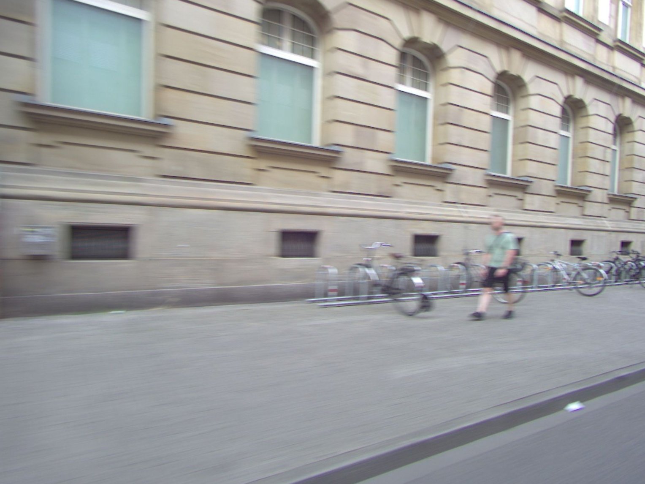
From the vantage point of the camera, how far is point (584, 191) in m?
14.2

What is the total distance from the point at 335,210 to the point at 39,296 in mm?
5072

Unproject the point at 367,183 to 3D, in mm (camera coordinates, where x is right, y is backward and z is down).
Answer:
(974, -8991, -1220)

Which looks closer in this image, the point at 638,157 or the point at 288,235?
the point at 288,235

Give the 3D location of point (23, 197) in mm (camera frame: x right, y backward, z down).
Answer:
(-3960, -5362, -563)

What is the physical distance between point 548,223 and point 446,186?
170 inches

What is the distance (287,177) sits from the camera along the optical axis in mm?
7931

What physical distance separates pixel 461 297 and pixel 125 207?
647 centimetres

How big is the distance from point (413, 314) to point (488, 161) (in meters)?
6.98

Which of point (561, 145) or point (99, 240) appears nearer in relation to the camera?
point (99, 240)

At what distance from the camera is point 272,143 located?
7517mm

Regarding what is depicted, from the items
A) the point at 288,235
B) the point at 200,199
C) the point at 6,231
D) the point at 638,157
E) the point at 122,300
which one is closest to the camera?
the point at 6,231

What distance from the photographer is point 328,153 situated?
27.3 ft

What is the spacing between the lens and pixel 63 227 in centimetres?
590

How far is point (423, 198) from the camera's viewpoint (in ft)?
32.5

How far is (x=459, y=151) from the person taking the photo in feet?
34.6

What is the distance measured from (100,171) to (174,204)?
1139 mm

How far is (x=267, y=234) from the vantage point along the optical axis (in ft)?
24.1

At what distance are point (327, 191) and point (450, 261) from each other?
3.28 m

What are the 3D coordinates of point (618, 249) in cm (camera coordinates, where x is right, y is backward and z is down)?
(1059, -1532, 25)

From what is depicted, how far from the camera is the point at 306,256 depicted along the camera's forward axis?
784 cm

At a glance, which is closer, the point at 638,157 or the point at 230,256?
the point at 230,256

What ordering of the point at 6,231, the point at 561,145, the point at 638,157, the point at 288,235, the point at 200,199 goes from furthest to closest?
1. the point at 638,157
2. the point at 561,145
3. the point at 288,235
4. the point at 200,199
5. the point at 6,231
